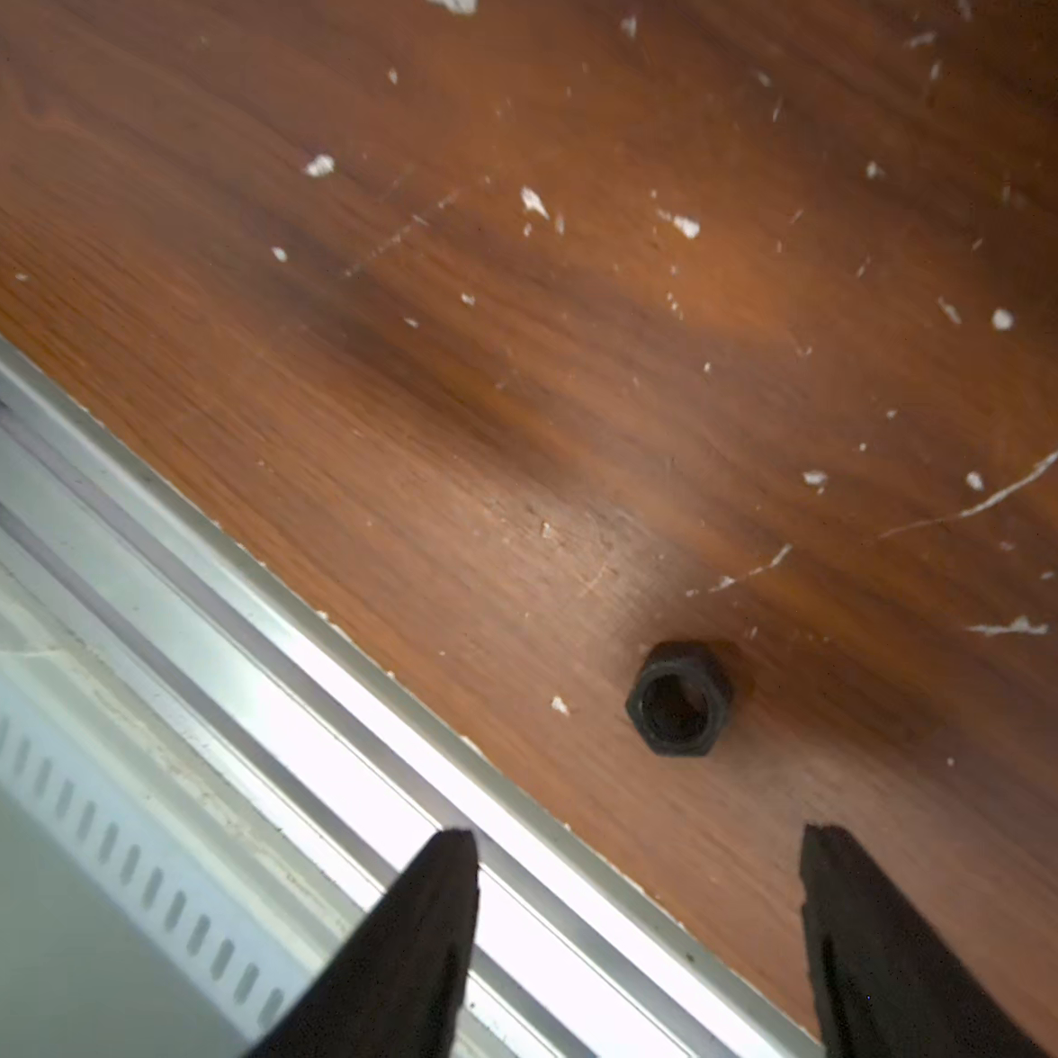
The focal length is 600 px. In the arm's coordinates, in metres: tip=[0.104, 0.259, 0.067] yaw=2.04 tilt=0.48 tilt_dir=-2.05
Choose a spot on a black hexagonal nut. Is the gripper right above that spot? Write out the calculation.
Black hexagonal nut: pixel (677, 700)
Where the gripper would land: (692, 760)
Offset right in the image ≈ -0.004 m
Offset up in the image ≈ 0.010 m
Image right, in the arm's axes = (cos(yaw), sin(yaw)) = (cos(2.04), sin(2.04)) = (-0.452, 0.892)
Image up, in the arm's axes = (-sin(yaw), cos(yaw)) = (-0.892, -0.452)
Move = offset right × image right + offset up × image up = -0.004 × (-0.452, 0.892) + 0.010 × (-0.892, -0.452) = (-0.007, -0.008) m
New position = tip + move = (0.104, 0.259) + (-0.007, -0.008) = (0.097, 0.251) m
Distance to move = √((-0.007)² + (-0.008)²) = 0.011 m
Lined up (within 0.02 m)? 0.011 < 0.02, so yes
